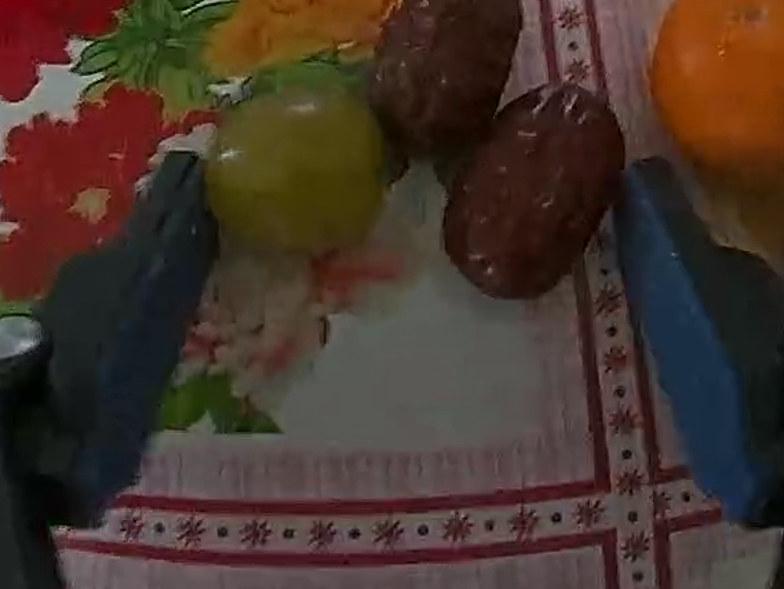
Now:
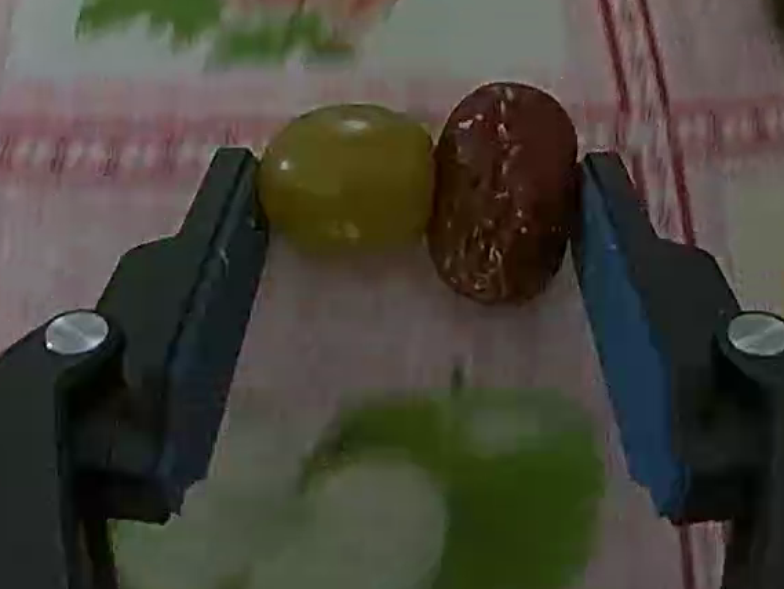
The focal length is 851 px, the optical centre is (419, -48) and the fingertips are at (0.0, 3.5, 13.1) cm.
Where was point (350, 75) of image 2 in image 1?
[264, 449]
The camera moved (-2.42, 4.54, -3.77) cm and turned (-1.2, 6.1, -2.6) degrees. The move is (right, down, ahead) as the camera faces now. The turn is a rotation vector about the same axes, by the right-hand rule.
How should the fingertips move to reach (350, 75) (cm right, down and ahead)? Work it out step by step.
Match in image 1: (264, 449)
Lens distortion: too large to triangulate
Depth by eye ~ 14.0 cm
Right of the camera = (x - centre x) * depth / focal length = (350 - 419) * 14.0 / 851 = -1.1 cm
Down from the camera = (y - centre y) * depth / focal length = (75 - (-48)) * 14.0 / 851 = 2.0 cm
Offset = (right, down, depth) - fingertips = (-1.1, 2.0, 14.0) - (0.0, 3.5, 13.1) = (-1.1, -1.5, 0.9) cm
Between the fingers? maybe
